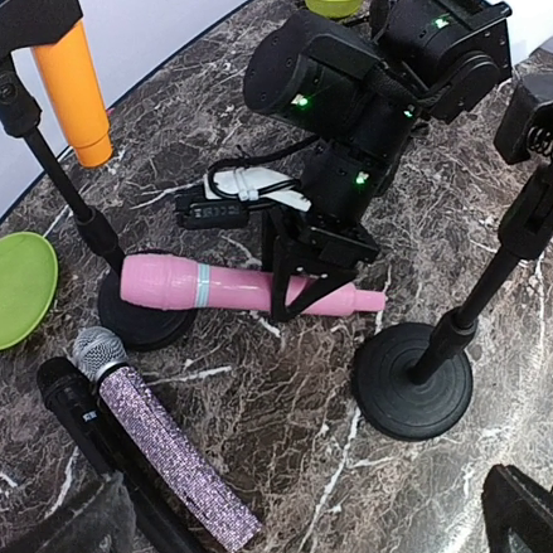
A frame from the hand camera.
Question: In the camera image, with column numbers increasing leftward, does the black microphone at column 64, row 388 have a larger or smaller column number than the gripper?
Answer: larger

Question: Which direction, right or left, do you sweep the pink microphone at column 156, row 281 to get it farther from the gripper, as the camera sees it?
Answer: left

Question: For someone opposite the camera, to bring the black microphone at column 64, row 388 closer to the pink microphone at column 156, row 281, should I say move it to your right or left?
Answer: left

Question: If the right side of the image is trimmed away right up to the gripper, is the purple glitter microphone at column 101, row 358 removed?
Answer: no

